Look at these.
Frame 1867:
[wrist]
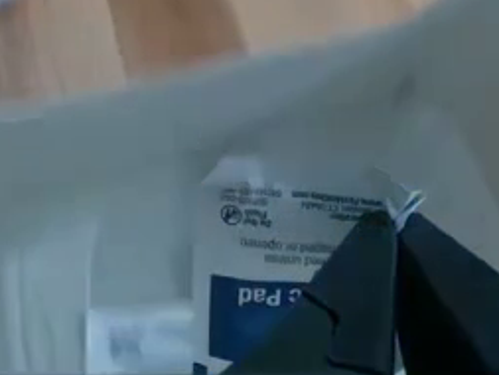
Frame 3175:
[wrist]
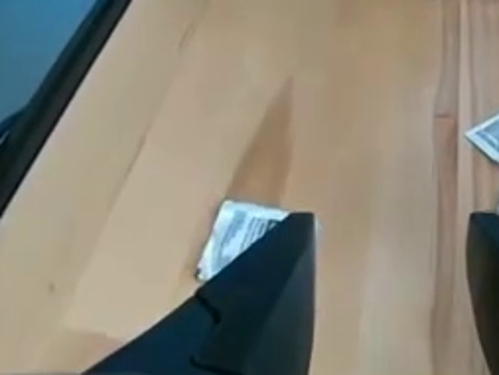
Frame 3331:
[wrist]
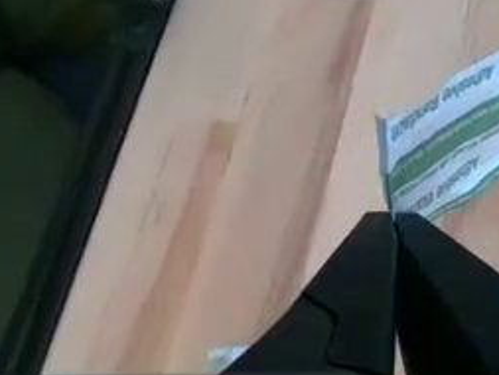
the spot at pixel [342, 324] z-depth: 0.068 meters
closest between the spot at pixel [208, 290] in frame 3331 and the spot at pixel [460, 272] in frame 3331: The spot at pixel [460, 272] in frame 3331
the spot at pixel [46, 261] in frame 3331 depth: 0.286 meters
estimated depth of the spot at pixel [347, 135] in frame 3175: 0.370 meters
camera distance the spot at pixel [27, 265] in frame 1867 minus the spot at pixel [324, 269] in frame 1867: 0.115 meters
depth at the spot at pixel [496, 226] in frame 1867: 0.222 meters
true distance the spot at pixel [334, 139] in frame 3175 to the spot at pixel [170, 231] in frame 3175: 0.107 meters
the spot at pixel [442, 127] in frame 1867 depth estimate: 0.229 meters
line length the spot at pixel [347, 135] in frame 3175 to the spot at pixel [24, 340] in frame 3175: 0.194 meters
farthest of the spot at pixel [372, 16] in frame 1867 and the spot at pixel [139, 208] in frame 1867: The spot at pixel [372, 16] in frame 1867
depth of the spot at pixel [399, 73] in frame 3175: 0.402 meters
